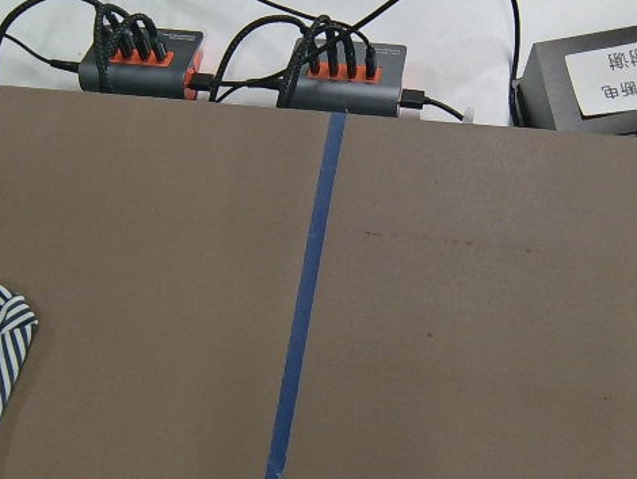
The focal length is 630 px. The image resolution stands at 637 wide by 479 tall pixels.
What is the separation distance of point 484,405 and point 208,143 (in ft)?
0.781

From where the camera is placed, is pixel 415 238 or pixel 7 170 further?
pixel 7 170

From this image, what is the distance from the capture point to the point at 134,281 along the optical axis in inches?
15.53

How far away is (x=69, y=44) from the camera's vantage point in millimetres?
582

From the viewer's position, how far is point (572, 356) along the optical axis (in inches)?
13.69

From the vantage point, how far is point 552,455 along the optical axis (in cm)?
33.3

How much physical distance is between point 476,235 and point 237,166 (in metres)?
0.158

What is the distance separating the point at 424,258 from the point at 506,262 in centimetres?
4.8

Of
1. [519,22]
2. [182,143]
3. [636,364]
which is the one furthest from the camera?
[519,22]

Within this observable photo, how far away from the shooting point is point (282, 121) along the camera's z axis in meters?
0.414

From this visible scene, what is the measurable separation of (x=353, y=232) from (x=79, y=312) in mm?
178

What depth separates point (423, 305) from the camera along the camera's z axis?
1.203ft

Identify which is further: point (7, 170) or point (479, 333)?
point (7, 170)

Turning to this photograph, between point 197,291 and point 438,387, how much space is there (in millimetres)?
156

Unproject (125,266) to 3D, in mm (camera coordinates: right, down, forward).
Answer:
(-122, 17, 398)

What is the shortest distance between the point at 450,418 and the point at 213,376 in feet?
0.457

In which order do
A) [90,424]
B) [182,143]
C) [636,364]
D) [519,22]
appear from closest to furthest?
[636,364] → [90,424] → [182,143] → [519,22]

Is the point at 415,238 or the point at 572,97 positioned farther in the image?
the point at 572,97

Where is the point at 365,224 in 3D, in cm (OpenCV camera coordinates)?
(2.9, -0.9, 38.6)

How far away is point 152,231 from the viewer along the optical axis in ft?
1.323

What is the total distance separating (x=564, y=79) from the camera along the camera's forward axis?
17.07 inches

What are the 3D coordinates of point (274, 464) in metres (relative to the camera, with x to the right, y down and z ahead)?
(-0.025, 0.127, 0.350)

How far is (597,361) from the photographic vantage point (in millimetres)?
345
